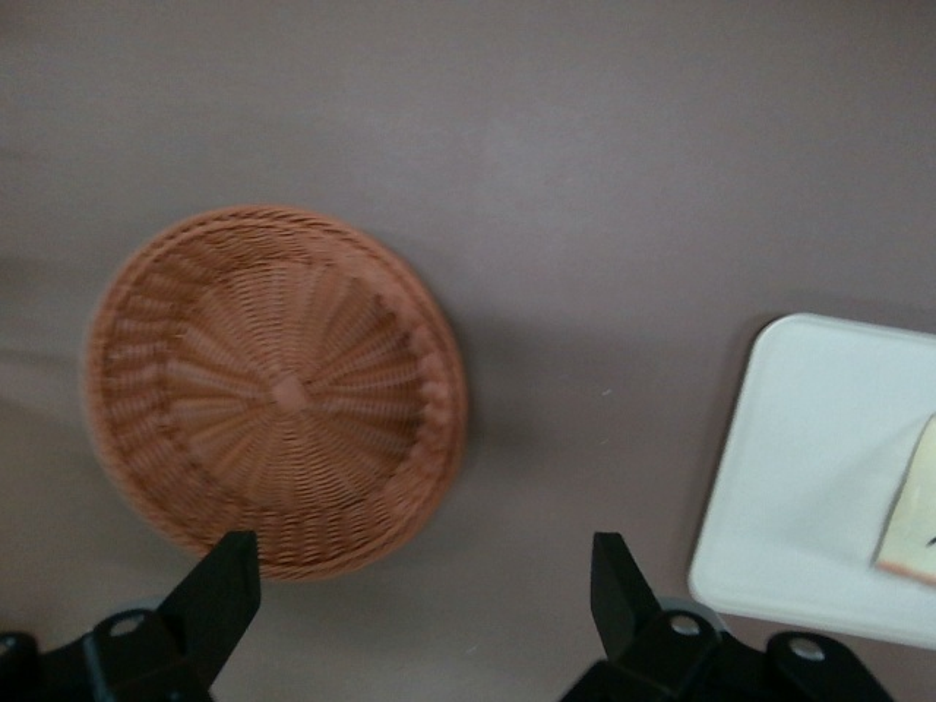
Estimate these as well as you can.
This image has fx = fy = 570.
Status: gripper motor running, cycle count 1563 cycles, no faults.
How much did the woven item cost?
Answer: I can't tell its price from a photo.
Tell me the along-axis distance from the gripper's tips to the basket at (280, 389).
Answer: 12.0 inches
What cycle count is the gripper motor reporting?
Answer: It is reporting 1563 cycles.
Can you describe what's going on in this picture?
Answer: A round, empty wicker basket sits on a plain greyish-brown surface, with part of a white tray at the right holding a pale, flat item that is cut off by the edge. Two black gripper fingers reach in from the bottom, and the view is slightly blurry.
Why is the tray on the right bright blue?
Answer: It isn't blue; it's white.
